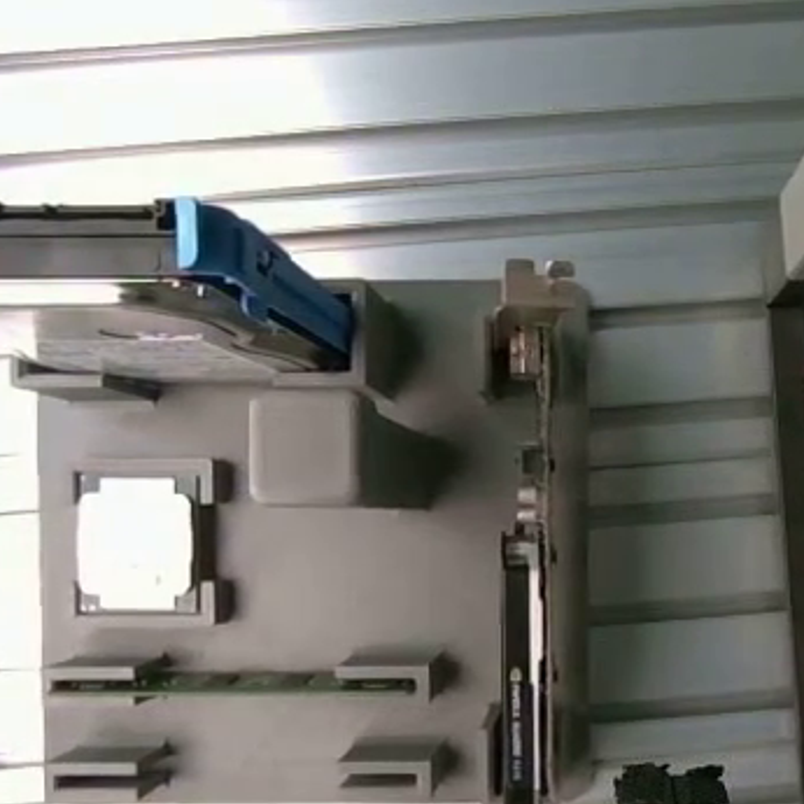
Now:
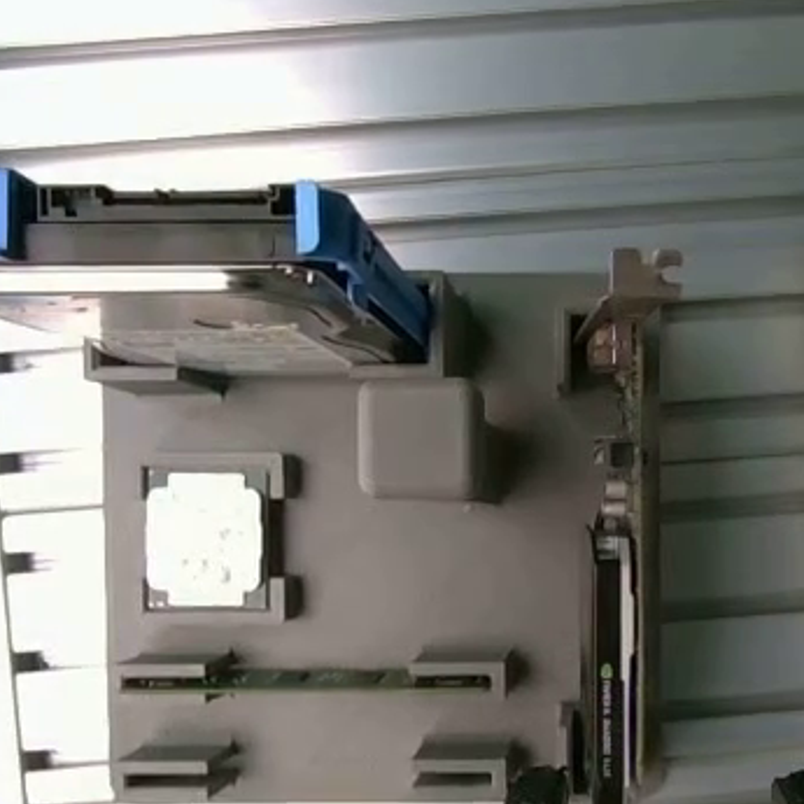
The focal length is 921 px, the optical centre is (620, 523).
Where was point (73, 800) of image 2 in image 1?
[10, 801]
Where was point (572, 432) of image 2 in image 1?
[498, 438]
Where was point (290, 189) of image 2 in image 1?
[172, 205]
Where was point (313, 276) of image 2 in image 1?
[203, 289]
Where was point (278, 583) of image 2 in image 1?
[209, 587]
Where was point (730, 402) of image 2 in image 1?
[663, 407]
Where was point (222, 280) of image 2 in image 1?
[114, 293]
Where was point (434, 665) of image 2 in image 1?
[360, 668]
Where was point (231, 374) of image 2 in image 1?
[163, 380]
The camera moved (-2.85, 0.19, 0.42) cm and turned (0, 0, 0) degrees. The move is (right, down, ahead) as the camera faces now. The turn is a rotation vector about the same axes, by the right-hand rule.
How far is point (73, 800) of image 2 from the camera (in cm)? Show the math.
In image 1: (10, 801)
Lens distortion: too large to triangulate
Estimated depth ≈ 36.7 cm
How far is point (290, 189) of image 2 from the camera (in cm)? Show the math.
In image 1: (172, 205)
Lens distortion: small
Without the rotation = (172, 205) rotated by (0, 0, 0) degrees = (172, 205)
Parallax in x = 172 − 290 = -118 px
Pixels from centre = 172 − 620 = -448 px
Depth = (focal length × move right − pixels from centre × move ahead) ÷ parallax = (921 × (-2.85) − (-448) × 0.42) ÷ (-118) = (-2624.85 − (-188.16)) ÷ (-118) = -2436.69 ÷ (-118) = 20.6 cm
